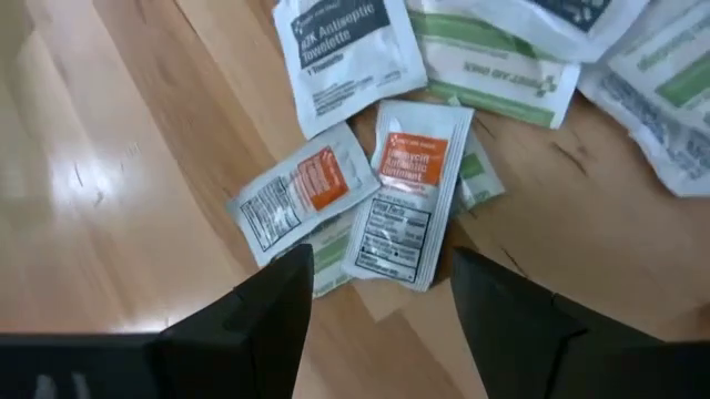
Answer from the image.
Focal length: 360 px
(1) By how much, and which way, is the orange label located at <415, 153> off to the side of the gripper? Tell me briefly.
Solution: For the orange label located at <415, 153>: 0.9 centimetres to the right.
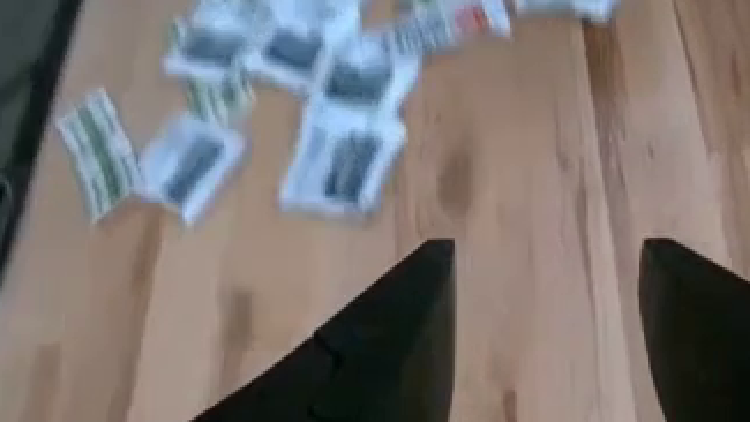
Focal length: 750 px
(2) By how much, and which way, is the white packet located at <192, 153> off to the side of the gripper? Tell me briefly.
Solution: For the white packet located at <192, 153>: 16.4 centimetres to the left.
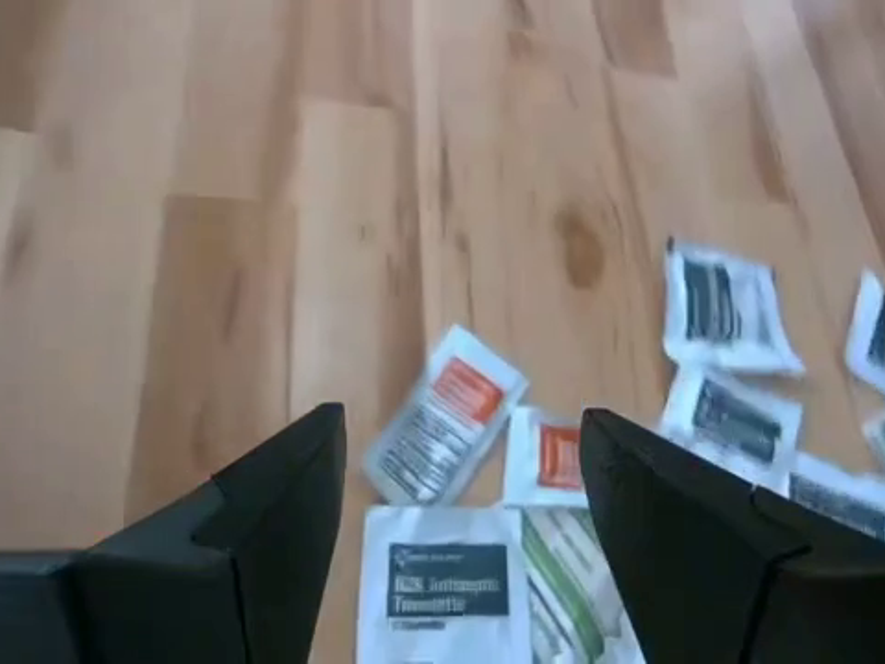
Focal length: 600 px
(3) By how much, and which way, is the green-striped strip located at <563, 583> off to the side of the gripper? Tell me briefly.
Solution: For the green-striped strip located at <563, 583>: 3.3 centimetres to the right.
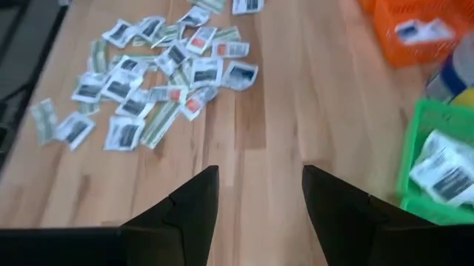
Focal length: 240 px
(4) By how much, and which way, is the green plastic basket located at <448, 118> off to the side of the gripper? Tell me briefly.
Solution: For the green plastic basket located at <448, 118>: 22.2 centimetres to the right.
